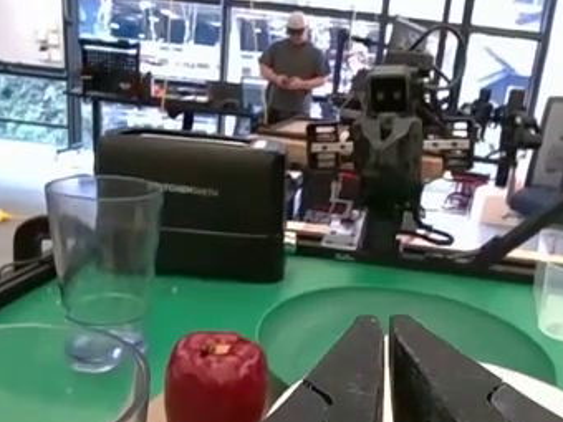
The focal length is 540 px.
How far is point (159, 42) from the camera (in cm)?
453.8
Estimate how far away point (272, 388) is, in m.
0.403
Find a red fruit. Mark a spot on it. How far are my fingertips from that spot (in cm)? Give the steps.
Where the fingertips would meet: pixel (384, 341), depth ~ 11.0 cm
Red fruit: pixel (217, 364), depth ~ 32.2 cm
Forward = object depth - fingertip depth = 32.2 - 11.0 = 21.2 cm
Right of the fingertips ~ -8.0 cm
Down from the fingertips ~ 5.2 cm
Straight-line distance = sqrt(forward**2 + right**2 + down**2) = sqrt(21.2**2 + (-8.0)**2 + 5.2**2) = 23.2 cm
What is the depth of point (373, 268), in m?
0.761
